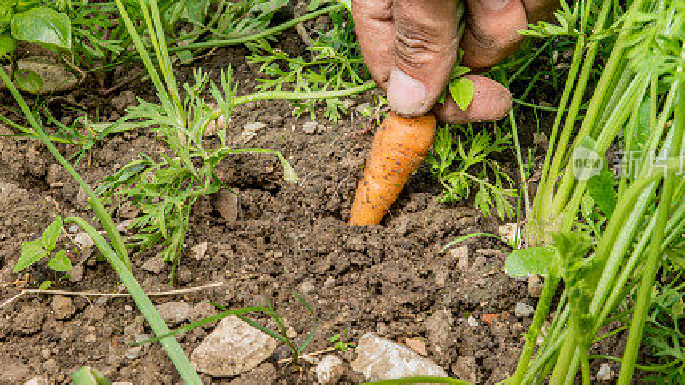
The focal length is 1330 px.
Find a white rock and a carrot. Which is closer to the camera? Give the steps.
White rock: at (403, 366), depth ≈ 56.8 cm
Carrot: at (390, 164), depth ≈ 62.6 cm
Depths: 56.8 < 62.6
Closer: white rock
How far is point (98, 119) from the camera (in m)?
0.681
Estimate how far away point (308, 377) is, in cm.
57.2
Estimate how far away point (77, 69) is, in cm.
68.4
